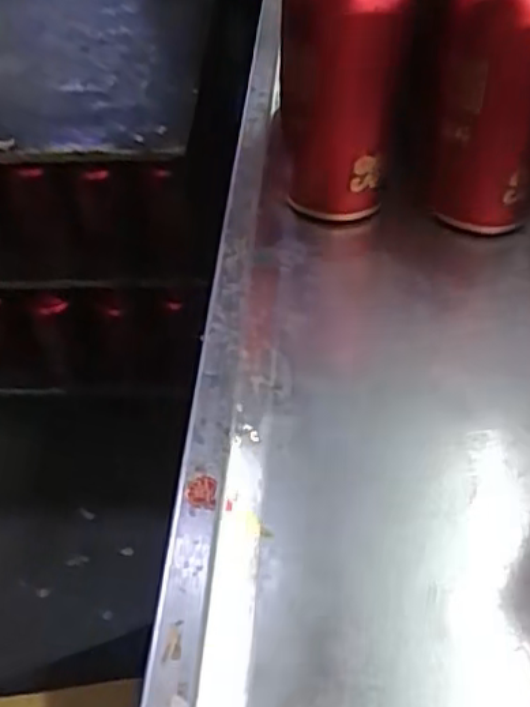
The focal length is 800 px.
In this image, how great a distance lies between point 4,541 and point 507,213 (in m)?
0.925

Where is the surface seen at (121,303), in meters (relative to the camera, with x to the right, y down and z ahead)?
(-0.211, -0.074, 1.193)

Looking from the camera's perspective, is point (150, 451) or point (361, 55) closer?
point (361, 55)

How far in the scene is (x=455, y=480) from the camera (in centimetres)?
41.5

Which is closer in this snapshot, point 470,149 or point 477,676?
point 477,676

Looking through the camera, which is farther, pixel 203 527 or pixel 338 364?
pixel 338 364

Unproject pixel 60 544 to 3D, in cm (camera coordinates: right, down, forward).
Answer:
(-30.1, 28.2, 119.4)

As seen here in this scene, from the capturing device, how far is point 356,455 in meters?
0.431

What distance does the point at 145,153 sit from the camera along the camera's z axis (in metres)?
1.025

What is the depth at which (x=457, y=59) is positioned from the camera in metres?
0.516

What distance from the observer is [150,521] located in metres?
1.176

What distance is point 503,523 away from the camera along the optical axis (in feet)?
1.316

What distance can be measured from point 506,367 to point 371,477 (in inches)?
4.62

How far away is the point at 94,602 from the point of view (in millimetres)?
1176

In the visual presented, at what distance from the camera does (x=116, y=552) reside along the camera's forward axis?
3.866 feet

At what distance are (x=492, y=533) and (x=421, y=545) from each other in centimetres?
3.8

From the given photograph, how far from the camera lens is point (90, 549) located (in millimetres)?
1188

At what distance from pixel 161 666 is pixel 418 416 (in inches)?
7.58

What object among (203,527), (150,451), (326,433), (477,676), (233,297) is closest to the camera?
(477,676)

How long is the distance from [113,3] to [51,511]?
2.617 feet

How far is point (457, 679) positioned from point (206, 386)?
0.207 m

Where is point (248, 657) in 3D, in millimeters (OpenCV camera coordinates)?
(-7, 134, 353)

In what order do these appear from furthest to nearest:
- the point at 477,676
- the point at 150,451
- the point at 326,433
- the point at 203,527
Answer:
1. the point at 150,451
2. the point at 326,433
3. the point at 203,527
4. the point at 477,676
